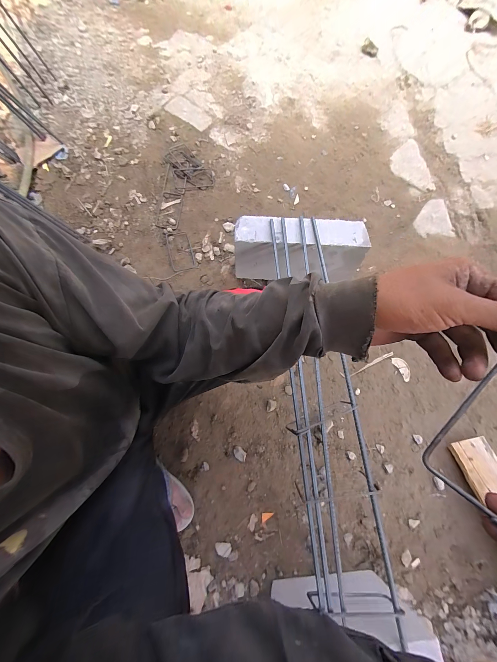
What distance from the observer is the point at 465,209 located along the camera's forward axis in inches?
36.59

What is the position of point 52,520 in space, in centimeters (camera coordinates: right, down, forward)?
(-16.1, 15.6, 20.1)

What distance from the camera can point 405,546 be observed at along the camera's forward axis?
0.597 meters

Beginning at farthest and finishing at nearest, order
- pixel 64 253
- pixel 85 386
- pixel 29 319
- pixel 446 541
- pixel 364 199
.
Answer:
pixel 364 199 → pixel 446 541 → pixel 85 386 → pixel 64 253 → pixel 29 319

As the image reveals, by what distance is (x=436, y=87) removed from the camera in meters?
1.157

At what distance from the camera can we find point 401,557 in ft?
1.924

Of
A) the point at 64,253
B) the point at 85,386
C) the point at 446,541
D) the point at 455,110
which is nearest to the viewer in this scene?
the point at 64,253

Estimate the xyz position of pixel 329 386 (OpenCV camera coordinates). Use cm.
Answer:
(23.8, 16.3, 71.4)

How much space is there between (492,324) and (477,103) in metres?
1.677

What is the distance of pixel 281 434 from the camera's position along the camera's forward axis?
0.667 m

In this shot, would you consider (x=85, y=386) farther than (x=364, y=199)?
No

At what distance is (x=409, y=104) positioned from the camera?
114.4 cm

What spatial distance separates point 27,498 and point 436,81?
76.84 inches

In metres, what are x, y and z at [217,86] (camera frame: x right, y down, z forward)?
(-0.140, -1.100, 1.101)

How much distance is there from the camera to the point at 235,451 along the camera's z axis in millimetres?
649

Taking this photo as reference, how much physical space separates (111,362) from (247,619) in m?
0.280

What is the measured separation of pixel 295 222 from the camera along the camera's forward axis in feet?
2.062

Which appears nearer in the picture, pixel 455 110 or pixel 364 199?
pixel 364 199

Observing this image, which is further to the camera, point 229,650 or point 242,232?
point 242,232

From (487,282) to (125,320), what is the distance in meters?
0.309

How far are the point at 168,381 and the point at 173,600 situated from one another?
21.8cm

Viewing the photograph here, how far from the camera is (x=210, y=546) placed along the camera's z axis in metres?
0.576

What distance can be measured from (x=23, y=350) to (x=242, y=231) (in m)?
0.533
